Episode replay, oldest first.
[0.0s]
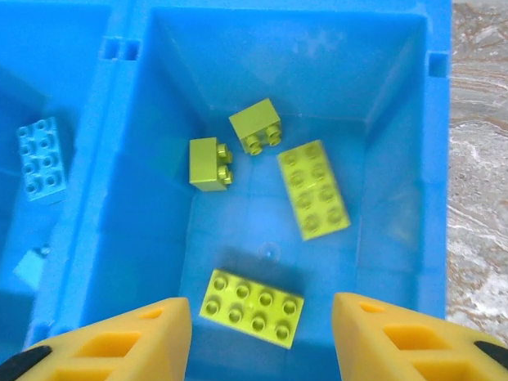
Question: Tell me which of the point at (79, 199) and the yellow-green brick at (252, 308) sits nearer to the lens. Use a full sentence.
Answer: Out of the point at (79, 199) and the yellow-green brick at (252, 308), closest to the camera is the point at (79, 199).

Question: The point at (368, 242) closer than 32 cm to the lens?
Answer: Yes.

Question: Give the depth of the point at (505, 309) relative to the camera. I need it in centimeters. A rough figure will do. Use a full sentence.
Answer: The camera sees the point at (505, 309) at a depth of 21 cm.

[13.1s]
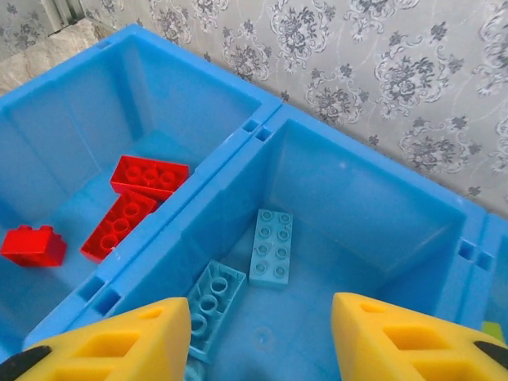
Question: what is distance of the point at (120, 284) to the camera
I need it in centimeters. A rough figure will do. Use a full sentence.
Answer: The point at (120, 284) sits 15 cm from the camera.

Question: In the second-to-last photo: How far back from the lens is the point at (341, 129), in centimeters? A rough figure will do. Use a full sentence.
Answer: The point at (341, 129) lies at roughly 25 cm from the camera.

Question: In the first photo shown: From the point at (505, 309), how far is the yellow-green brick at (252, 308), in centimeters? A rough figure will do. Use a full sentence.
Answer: The direct distance between the point at (505, 309) and the yellow-green brick at (252, 308) works out to 17 cm.

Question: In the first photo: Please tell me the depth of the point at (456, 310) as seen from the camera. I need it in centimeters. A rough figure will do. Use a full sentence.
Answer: The distance between the camera and the point at (456, 310) comes out to 22 cm.

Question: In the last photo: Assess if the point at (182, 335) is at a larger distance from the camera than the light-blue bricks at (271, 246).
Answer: No.

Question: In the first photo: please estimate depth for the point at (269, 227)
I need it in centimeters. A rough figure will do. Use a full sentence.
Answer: The z-distance from the camera to the point at (269, 227) is 24 cm.

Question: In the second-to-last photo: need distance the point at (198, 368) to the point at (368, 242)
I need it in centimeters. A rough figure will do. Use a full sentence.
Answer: As the crow flies, the point at (198, 368) to the point at (368, 242) is 15 cm.

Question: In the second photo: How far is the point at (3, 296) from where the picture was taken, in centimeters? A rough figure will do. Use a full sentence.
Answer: The point at (3, 296) sits 25 cm from the camera.

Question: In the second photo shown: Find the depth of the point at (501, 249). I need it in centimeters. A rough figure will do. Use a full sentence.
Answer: Looking through the camera, the point at (501, 249) is about 19 cm away.

